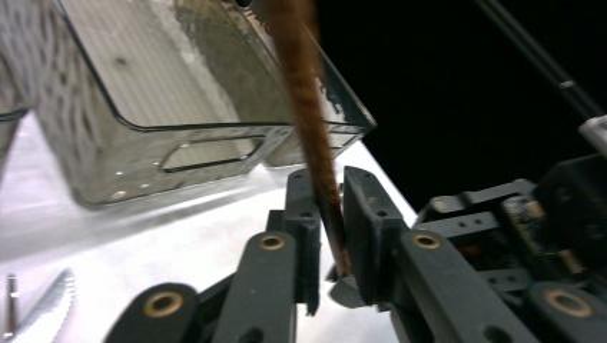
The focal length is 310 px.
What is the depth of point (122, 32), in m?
0.292
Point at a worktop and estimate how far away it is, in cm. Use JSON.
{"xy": [178, 236], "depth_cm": 21.2}
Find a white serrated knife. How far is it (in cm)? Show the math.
Location: (43, 306)
Opposite edges: (36, 304), (62, 324)
Size in the image = √((62 − 36)² + (324 − 304)²) = 33 px
True size ≈ 1.5 cm
Distance = focal length × true size ÷ size in the image = 310 × 1.5 ÷ 33 = 14.1 cm
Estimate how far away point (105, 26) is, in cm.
28.1
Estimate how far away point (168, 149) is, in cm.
17.3
